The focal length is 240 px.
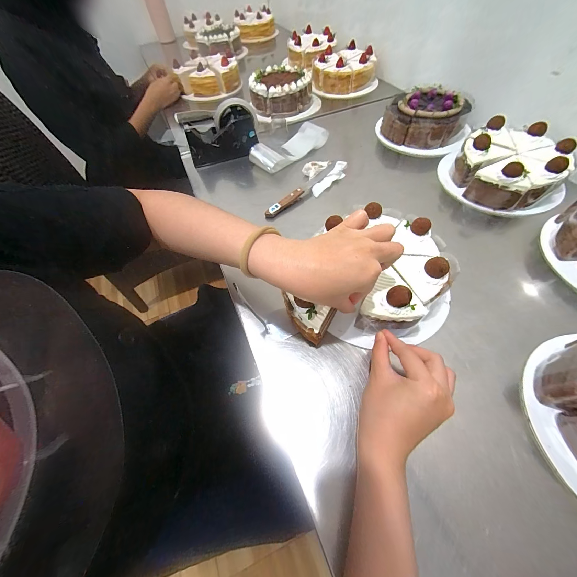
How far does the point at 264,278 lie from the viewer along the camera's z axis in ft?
0.783

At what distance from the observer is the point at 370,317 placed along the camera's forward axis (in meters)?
0.292

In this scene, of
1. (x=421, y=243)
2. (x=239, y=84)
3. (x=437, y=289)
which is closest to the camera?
(x=437, y=289)

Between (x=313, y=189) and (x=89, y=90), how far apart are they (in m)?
0.718

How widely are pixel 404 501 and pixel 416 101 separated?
0.688 meters

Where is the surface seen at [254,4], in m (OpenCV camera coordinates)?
(-0.152, -1.267, 1.079)

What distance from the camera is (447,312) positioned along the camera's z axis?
13.19 inches

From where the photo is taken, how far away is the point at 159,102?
72.0cm

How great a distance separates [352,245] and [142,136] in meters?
0.838

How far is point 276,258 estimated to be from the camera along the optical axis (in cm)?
22.8

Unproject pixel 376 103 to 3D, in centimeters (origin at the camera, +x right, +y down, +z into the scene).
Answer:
(24.4, -51.3, 67.0)

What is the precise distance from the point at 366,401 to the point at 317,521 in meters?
0.124

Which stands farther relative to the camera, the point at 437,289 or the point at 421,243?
the point at 421,243

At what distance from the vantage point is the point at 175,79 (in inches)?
28.56

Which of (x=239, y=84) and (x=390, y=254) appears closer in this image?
(x=390, y=254)

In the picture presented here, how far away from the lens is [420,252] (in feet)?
1.073

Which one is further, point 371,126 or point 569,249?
point 371,126

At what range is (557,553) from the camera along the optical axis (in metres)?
0.495

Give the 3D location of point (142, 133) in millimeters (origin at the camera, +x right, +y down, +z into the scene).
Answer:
(-443, -471, 736)

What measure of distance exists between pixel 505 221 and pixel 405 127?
0.280 metres

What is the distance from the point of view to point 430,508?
69.2 cm

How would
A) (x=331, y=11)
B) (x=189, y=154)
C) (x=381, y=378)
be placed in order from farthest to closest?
(x=331, y=11) > (x=189, y=154) > (x=381, y=378)

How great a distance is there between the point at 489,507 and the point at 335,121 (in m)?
1.060
